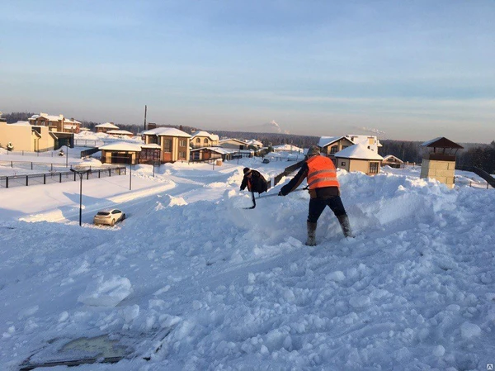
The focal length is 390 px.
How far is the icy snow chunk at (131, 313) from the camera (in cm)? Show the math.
Opposite edges: (122, 317), (139, 306)
Actual size ≈ 25.3 cm
Apparent size = √((139 − 122)² + (317 − 306)²) = 20 px
Depth = focal length × actual size / apparent size = 390 × 25.3 / 20 = 493.4 cm
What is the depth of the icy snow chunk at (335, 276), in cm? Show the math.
Opposite edges: (326, 279), (344, 273)
Actual size ≈ 23.9 cm
Apparent size = √((344 − 326)² + (279 − 273)²) = 19 px
Depth = focal length × actual size / apparent size = 390 × 23.9 / 19 = 490.6 cm
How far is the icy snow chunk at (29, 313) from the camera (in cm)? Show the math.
Opposite edges: (18, 317), (38, 308)
Actual size ≈ 30.8 cm
Apparent size = √((38 − 18)² + (317 − 308)²) = 22 px
Depth = focal length × actual size / apparent size = 390 × 30.8 / 22 = 546.0 cm
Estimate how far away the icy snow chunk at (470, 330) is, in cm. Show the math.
Opposite edges: (460, 330), (481, 330)
Actual size ≈ 19.5 cm
Apparent size = 481 − 460 = 21 px
Depth = focal length × actual size / apparent size = 390 × 19.5 / 21 = 362.1 cm
